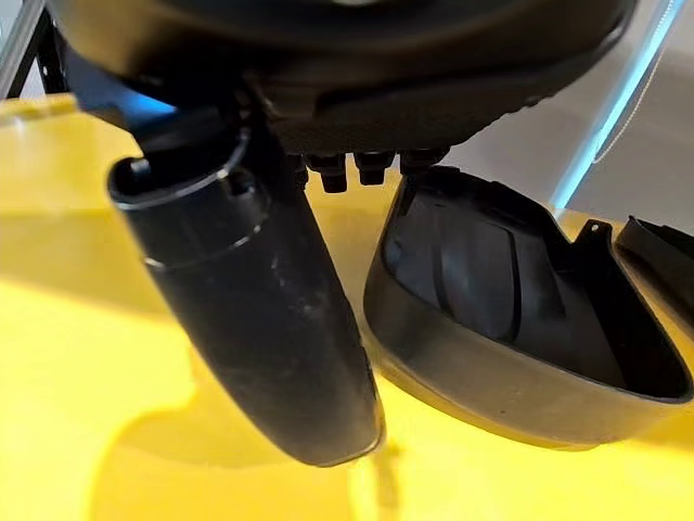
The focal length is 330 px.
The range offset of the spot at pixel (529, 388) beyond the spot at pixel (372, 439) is 3 cm.
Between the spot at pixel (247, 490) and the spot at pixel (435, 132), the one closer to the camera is the spot at pixel (435, 132).
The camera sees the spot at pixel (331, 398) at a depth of 8 cm.
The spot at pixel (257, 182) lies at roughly 5 cm from the camera.
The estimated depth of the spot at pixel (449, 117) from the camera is 6 cm.
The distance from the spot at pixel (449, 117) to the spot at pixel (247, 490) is 13 cm.
